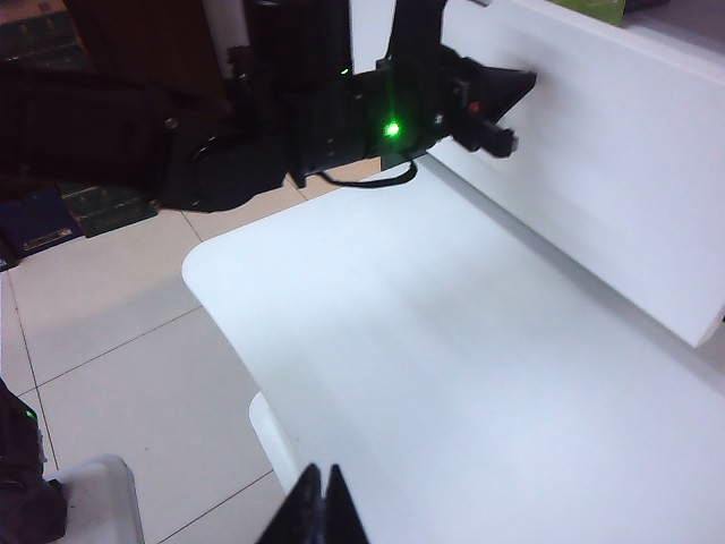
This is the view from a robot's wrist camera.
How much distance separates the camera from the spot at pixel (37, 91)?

24.5 centimetres

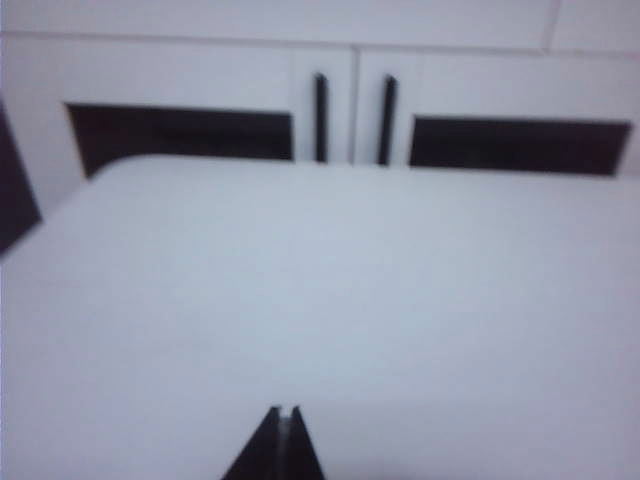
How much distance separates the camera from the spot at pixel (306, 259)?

34.9 centimetres

